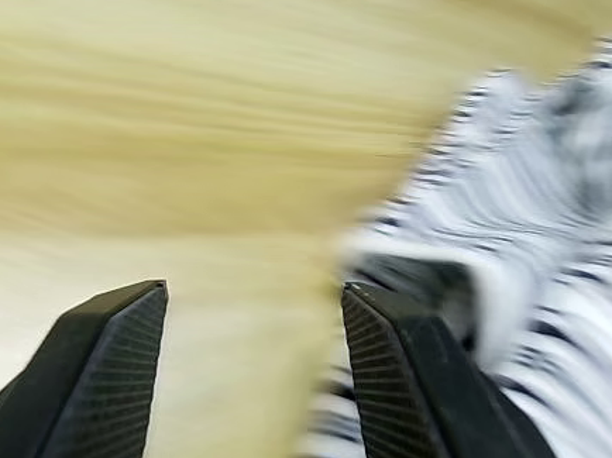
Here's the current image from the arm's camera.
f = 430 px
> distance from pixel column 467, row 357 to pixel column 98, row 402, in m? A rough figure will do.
0.06 m
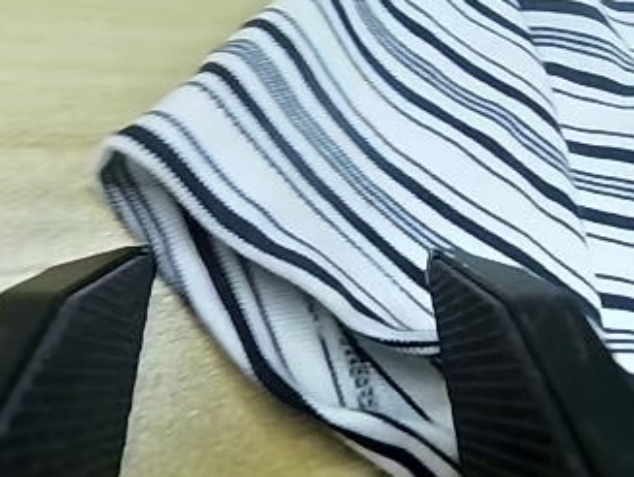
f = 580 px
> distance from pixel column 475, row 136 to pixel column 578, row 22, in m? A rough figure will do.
0.05 m
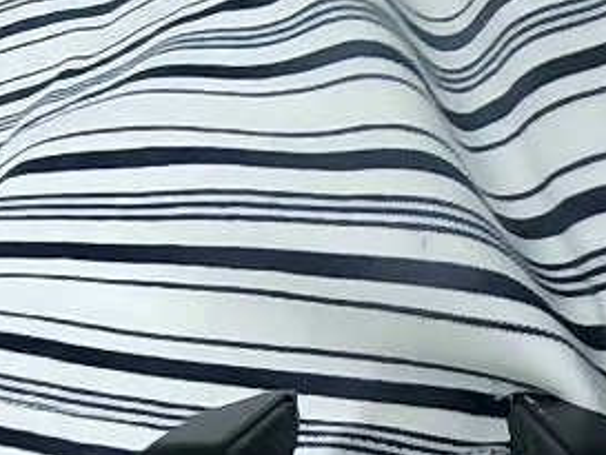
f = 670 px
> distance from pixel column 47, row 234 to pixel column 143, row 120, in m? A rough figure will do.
0.03 m
